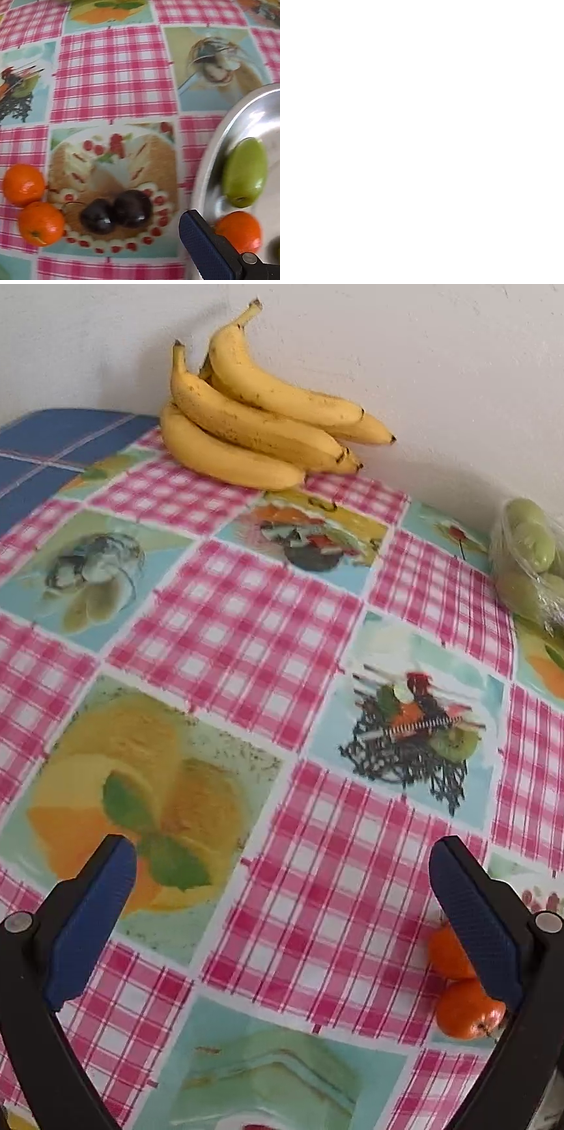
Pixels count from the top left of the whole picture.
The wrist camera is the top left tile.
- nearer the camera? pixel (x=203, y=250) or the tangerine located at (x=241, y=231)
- Pixel (x=203, y=250)
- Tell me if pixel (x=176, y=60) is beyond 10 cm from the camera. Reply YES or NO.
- YES
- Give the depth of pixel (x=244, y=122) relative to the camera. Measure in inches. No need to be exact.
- 7 in
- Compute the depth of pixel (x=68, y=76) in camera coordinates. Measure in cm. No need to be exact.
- 23 cm
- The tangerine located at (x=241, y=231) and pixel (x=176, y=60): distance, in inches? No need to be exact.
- 7 in
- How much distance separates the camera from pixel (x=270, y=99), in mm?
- 177 mm
